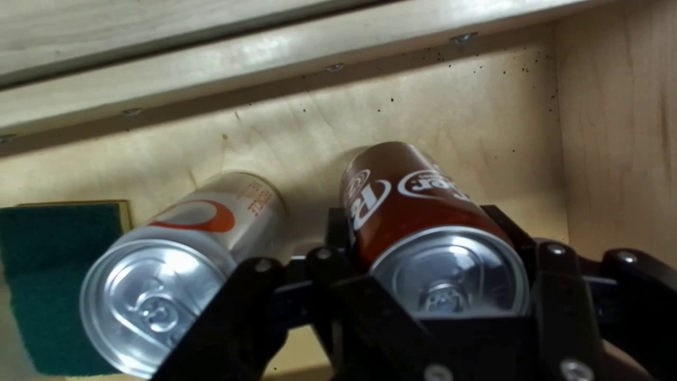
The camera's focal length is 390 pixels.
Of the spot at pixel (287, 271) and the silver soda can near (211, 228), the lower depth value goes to the spot at pixel (287, 271).
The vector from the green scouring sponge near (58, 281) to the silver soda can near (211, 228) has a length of 0.159 meters.
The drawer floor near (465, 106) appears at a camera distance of 0.225 meters.
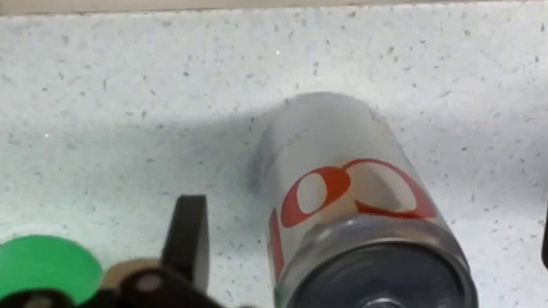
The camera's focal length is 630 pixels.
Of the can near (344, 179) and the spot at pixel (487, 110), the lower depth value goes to the can near (344, 179).
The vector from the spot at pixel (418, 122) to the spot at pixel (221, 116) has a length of 0.083 meters.
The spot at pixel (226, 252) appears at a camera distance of 0.289 meters.
